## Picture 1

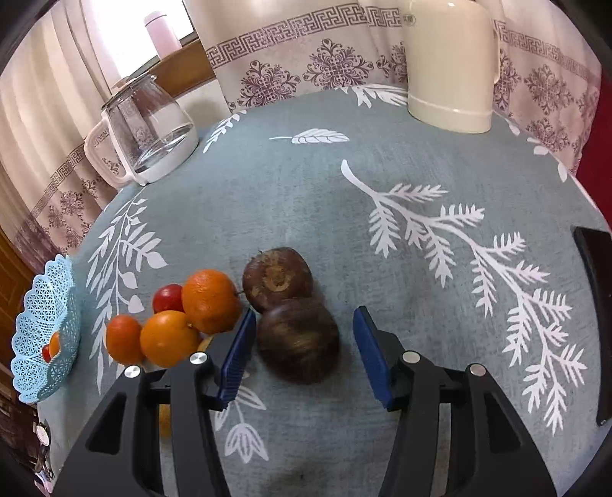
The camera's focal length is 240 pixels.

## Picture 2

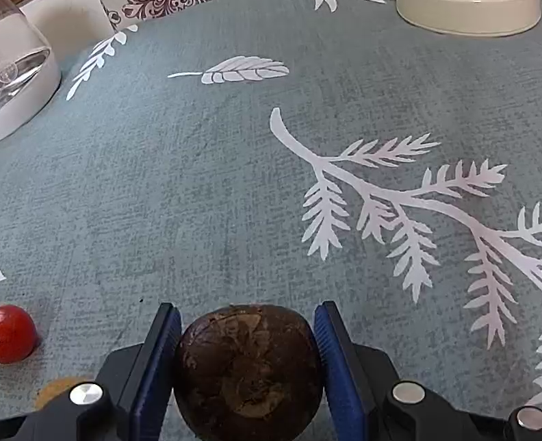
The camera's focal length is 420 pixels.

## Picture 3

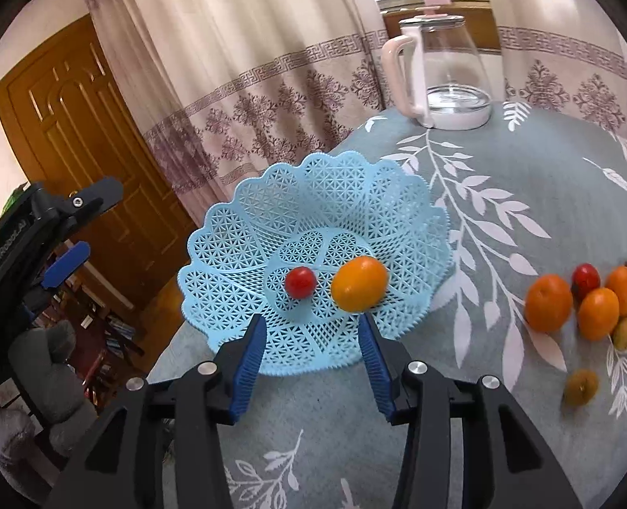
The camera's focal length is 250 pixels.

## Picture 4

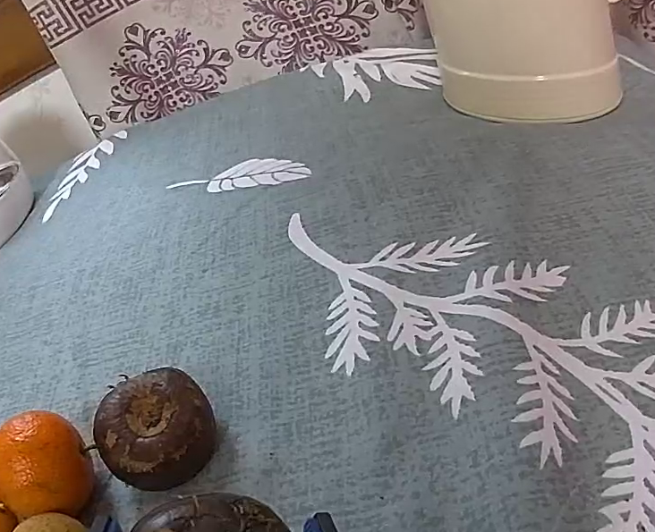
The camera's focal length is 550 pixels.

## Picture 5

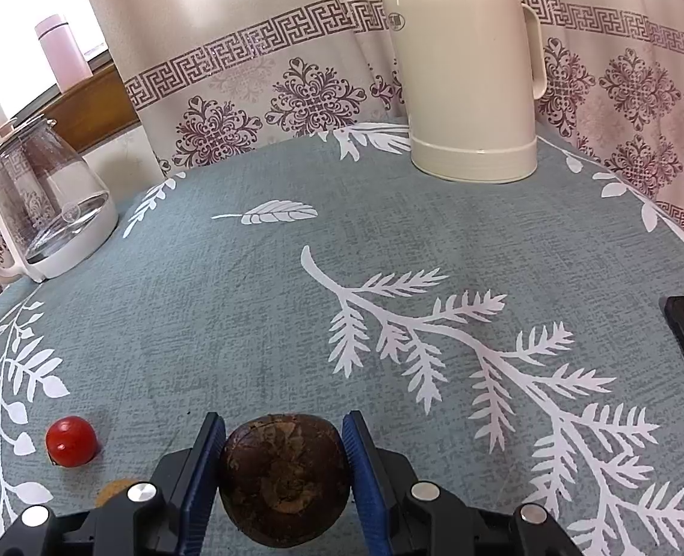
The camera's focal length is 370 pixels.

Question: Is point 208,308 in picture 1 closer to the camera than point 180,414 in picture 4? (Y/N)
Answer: Y

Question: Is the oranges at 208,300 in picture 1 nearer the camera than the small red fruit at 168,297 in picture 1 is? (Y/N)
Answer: Y

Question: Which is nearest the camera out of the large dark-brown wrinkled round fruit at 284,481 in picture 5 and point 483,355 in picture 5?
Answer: large dark-brown wrinkled round fruit at 284,481 in picture 5

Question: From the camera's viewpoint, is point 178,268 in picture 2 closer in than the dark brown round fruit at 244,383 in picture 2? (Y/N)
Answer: N

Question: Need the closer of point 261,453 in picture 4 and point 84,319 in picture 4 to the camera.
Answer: point 261,453 in picture 4

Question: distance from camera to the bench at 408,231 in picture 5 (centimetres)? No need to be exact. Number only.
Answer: 24

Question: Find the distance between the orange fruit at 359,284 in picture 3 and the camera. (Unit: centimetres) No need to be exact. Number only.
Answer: 17

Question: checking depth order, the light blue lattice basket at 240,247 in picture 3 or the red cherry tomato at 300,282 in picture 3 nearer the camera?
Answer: red cherry tomato

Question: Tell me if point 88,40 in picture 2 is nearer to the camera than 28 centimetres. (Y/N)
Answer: N

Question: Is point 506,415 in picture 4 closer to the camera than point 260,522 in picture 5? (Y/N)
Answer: N

